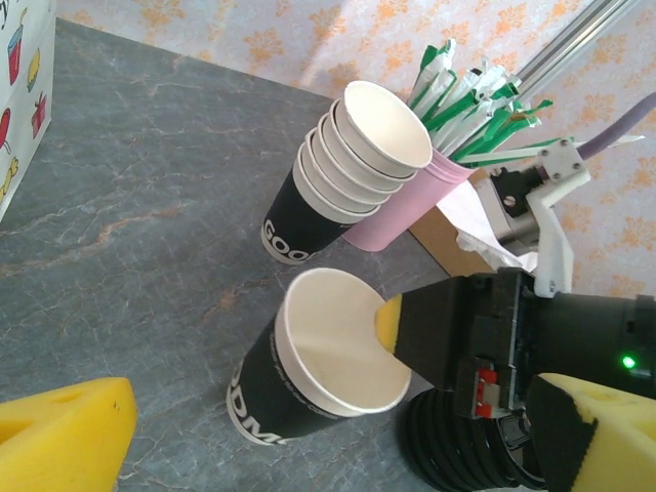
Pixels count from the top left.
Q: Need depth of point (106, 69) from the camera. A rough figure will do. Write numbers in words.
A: Forty-three centimetres.
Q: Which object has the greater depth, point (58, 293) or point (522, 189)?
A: Point (58, 293).
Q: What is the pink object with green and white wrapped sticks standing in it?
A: It is a pink cup.
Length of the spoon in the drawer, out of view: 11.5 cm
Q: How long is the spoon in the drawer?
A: 11.5 cm long
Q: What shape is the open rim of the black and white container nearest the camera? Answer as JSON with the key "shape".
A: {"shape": "round"}
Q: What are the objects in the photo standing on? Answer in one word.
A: Table
